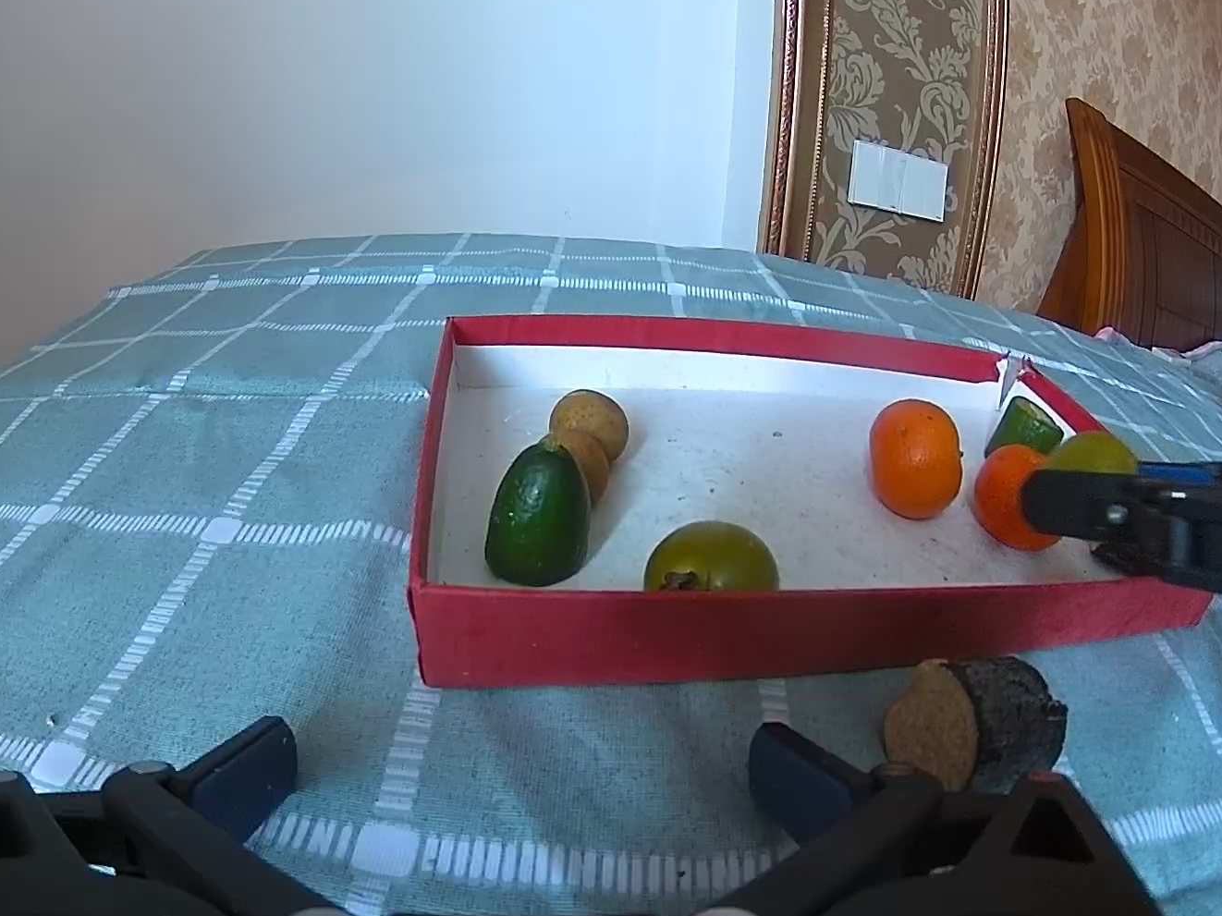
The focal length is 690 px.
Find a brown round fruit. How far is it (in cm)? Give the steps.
Location: (591, 411)
Opposite edges: (557, 403), (628, 439)
Size in the image = √((628 − 557)² + (439 − 403)²) = 80 px
Actual size ≈ 2.8 cm
Depth = focal length × actual size / size in the image = 690 × 2.8 / 80 = 24.1 cm
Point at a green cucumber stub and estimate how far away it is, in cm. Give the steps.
Location: (540, 512)
Opposite edges: (492, 507), (589, 518)
Size in the image = √((589 − 492)² + (518 − 507)²) = 98 px
Actual size ≈ 2.7 cm
Depth = focal length × actual size / size in the image = 690 × 2.7 / 98 = 19.0 cm
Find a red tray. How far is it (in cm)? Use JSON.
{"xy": [751, 420], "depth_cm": 28.9}
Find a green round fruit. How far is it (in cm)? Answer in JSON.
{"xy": [709, 554], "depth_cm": 16.5}
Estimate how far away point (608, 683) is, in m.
0.169
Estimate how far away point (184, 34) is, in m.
0.568
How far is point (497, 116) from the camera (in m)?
0.707
